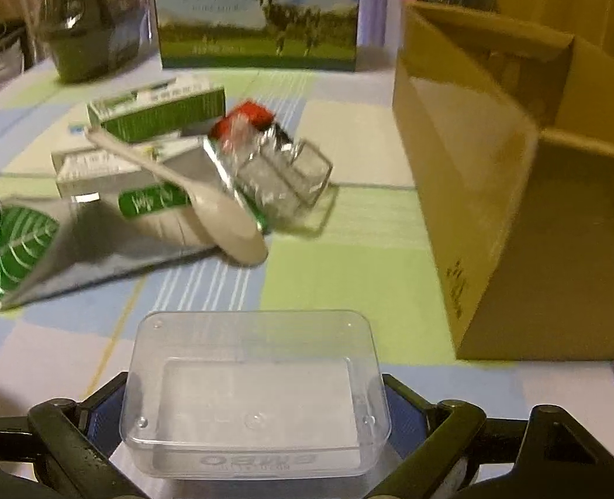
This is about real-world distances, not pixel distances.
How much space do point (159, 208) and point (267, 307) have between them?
0.09m

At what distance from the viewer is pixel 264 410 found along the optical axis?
11.4cm

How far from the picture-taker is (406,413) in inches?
4.27

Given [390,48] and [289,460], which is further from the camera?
[390,48]

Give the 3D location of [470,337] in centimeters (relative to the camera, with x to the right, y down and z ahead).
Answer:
(8.5, 4.4, 21.1)

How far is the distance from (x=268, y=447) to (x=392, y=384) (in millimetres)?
40

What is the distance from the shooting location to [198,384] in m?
0.12

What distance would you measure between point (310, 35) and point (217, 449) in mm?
551

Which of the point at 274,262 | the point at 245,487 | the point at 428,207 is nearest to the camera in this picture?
the point at 245,487

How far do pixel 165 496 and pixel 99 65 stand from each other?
23.66 inches

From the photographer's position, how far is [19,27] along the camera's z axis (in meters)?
1.22

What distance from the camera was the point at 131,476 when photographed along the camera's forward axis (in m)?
0.15

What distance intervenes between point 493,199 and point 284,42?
1.496 feet

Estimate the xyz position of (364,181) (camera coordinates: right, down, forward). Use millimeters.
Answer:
(47, -56, 358)

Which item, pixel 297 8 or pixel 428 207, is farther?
pixel 297 8

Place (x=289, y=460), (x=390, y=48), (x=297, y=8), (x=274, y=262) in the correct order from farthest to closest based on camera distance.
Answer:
(x=390, y=48) > (x=297, y=8) > (x=274, y=262) > (x=289, y=460)

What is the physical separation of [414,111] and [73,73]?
48.3 centimetres

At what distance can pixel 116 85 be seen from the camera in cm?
53.1

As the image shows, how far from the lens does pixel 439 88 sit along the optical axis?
268 millimetres

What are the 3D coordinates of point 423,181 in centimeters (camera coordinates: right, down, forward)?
(9.0, -5.2, 32.7)

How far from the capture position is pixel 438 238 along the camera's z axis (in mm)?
279

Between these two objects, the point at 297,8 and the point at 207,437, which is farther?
the point at 297,8

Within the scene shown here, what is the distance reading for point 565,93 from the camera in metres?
0.43
